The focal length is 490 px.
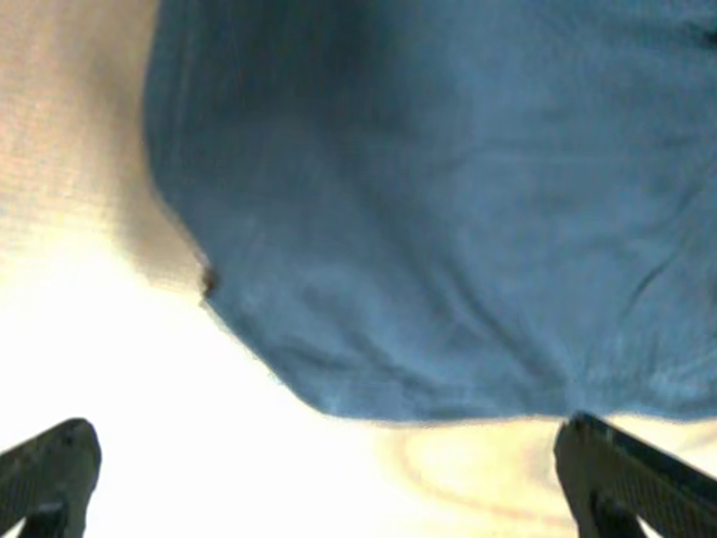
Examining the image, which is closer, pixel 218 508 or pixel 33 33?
pixel 33 33

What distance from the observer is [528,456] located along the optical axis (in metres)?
0.288

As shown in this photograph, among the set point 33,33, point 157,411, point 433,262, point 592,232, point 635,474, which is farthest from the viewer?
point 592,232

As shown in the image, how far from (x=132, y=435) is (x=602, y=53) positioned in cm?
31.2

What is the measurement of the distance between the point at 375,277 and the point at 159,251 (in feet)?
0.336

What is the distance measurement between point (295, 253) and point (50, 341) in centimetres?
11.2

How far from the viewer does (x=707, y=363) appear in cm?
32.8

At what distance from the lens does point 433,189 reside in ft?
0.814

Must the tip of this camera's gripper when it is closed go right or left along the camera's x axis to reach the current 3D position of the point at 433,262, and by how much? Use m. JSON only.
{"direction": "right", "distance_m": 0.045}

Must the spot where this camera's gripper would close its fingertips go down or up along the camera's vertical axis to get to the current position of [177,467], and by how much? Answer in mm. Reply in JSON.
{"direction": "down", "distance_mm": 58}

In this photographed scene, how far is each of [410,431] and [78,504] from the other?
196mm

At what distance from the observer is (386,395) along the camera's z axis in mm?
250

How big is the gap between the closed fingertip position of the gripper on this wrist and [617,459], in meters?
0.051

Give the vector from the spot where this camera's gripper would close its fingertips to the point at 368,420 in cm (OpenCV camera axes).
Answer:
(1.1, 4.4, 15.5)

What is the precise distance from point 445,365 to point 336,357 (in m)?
0.061

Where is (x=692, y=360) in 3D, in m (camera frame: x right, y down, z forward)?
(0.214, 0.059, 0.323)

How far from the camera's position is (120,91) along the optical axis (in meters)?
0.194

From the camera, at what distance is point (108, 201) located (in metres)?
0.197

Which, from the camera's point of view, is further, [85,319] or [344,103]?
[344,103]

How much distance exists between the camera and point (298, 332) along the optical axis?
9.13 inches

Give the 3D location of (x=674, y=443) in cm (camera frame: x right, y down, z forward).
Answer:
(20.6, 11.4, 32.7)

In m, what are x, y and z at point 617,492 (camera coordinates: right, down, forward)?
(0.041, 0.036, 0.080)

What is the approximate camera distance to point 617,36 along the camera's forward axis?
27.6 cm

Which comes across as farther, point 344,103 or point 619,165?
point 619,165

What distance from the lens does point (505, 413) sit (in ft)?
0.915

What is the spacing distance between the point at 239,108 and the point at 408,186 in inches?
3.48

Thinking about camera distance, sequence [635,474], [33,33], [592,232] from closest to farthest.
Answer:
[635,474] < [33,33] < [592,232]
